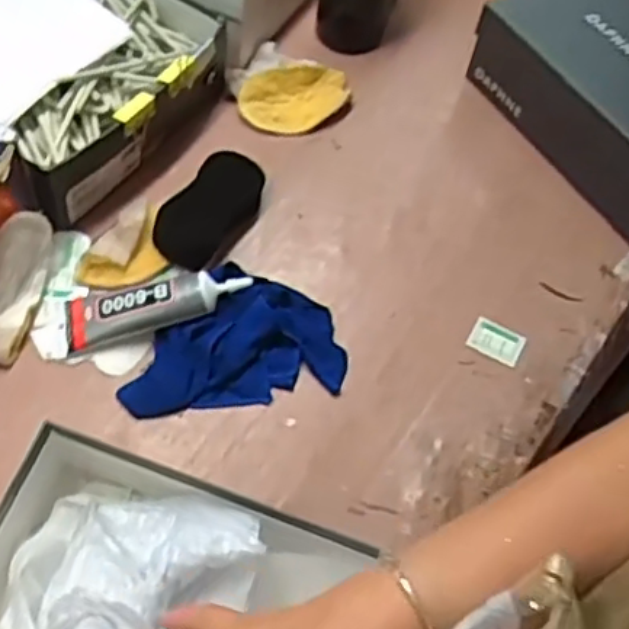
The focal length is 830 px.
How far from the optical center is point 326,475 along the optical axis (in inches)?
26.96

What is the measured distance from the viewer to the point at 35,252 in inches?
28.18

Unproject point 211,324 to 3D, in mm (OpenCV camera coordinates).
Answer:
(-90, 8, 706)

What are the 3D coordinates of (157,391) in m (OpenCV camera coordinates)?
(-0.136, 0.066, 0.703)

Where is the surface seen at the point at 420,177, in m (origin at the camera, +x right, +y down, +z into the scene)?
(0.104, -0.138, 0.845)

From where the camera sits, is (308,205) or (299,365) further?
(308,205)

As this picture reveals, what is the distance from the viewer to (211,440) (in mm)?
693

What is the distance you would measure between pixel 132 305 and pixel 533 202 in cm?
41.0

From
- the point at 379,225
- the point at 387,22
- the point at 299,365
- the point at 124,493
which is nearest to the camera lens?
the point at 124,493

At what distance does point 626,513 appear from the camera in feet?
1.265

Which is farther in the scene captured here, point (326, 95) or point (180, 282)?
point (326, 95)

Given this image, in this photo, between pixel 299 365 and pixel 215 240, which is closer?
pixel 299 365

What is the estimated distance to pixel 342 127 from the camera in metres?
0.862

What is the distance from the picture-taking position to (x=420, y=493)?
67.6 cm

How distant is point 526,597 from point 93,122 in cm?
61.3

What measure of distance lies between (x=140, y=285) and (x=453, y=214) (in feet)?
1.042

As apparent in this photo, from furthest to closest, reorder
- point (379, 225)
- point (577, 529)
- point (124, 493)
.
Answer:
1. point (379, 225)
2. point (124, 493)
3. point (577, 529)

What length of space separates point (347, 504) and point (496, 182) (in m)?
0.370

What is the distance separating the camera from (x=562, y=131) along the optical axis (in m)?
0.829

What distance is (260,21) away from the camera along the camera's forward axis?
0.872m

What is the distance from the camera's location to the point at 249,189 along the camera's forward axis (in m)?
0.808

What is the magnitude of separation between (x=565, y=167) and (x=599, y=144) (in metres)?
0.057

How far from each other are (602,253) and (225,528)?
1.520 ft
